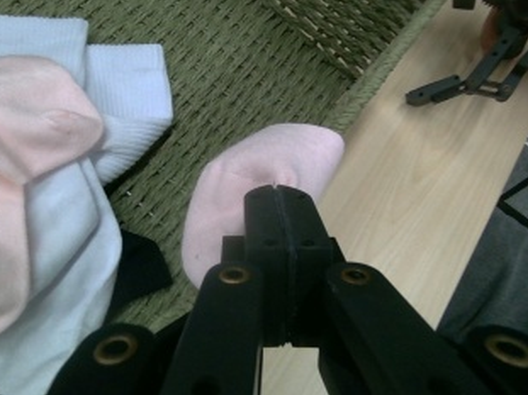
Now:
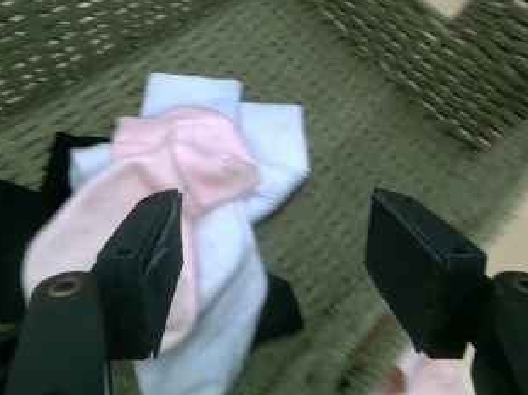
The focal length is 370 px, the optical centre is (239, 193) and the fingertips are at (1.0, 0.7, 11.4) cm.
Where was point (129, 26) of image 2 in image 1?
out of view
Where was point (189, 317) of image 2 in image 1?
[20, 298]
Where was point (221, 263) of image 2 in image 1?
[65, 232]
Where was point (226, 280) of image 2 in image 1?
[74, 249]
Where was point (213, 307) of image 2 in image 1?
[61, 278]
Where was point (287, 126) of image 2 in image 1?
[146, 69]
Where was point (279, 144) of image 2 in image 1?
[136, 91]
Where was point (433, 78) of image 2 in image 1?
[306, 3]
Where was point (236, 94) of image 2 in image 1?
[81, 35]
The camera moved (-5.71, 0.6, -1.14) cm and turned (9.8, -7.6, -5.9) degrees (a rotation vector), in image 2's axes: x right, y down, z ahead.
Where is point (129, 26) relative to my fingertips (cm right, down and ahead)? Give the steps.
Match in image 1: out of view, so can't triangulate
Depth by eye ≈ 27.4 cm
Right of the camera = (x - centre x) × depth / focal length = (129 - 239) × 27.4 / 370 = -8.1 cm
Down from the camera = (y - centre y) × depth / focal length = (26 - 193) × 27.4 / 370 = -12.4 cm
Offset = (right, down, depth) - fingertips = (-8.1, -12.4, 27.4) - (1.0, 0.7, 11.4) = (-9.1, -13.1, 16.0) cm
Between the fingers? no
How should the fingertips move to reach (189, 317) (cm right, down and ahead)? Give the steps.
Match in image 1: (20, 298)
Lens distortion: small
With the camera's turn undone = (20, 298) rotated by (-9.8, 7.6, 5.9) degrees = (59, 339)
Parallax in x = 59 - 189 = -130 px
Pixels from centre = 59 - 239 = -180 px
Depth = (focal length × move right - pixels from centre × move ahead) / parallax = (370 × (-5.71) - (-180) × (-1.14)) / (-130) = (-2112.7 - 205.2) / (-130) = -2317.9 / (-130) = 17.8 cm
Right of the camera = (x - centre x) × depth / focal length = (189 - 239) × 17.8 / 370 = -2.4 cm
Down from the camera = (y - centre y) × depth / focal length = (317 - 193) × 17.8 / 370 = 6.0 cm
Offset = (right, down, depth) - fingertips = (-2.4, 6.0, 17.8) - (1.0, 0.7, 11.4) = (-3.4, 5.3, 6.4) cm
Between the fingers? no
